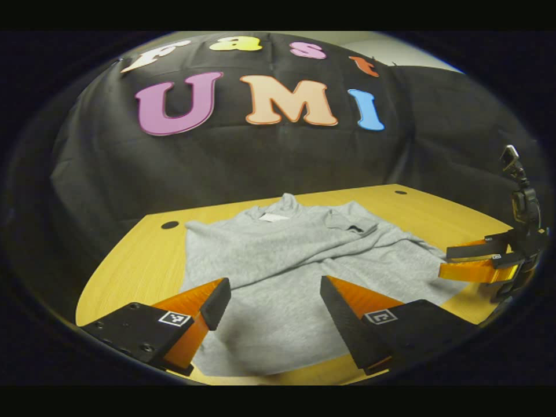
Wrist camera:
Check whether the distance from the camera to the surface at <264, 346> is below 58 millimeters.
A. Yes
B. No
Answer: B.
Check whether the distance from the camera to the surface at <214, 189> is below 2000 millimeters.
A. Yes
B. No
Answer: A.
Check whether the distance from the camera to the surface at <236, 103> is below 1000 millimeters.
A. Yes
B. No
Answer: A.
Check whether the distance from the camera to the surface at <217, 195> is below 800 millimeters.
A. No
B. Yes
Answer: B.
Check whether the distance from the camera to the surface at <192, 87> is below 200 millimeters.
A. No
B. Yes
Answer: A.
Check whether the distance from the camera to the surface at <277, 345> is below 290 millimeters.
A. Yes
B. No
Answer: A.
